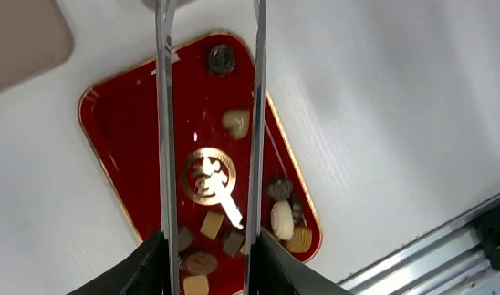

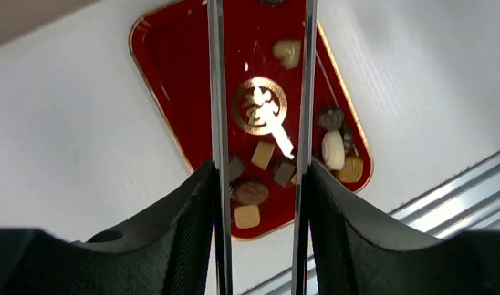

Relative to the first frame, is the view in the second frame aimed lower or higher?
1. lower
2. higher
1.

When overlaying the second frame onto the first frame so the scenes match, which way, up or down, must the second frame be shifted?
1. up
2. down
2.

